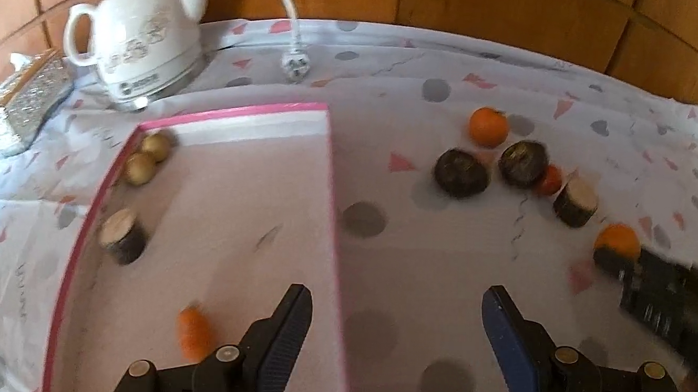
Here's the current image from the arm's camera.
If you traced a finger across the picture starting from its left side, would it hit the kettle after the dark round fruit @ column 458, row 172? no
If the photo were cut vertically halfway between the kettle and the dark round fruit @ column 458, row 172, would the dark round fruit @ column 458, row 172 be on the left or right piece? right
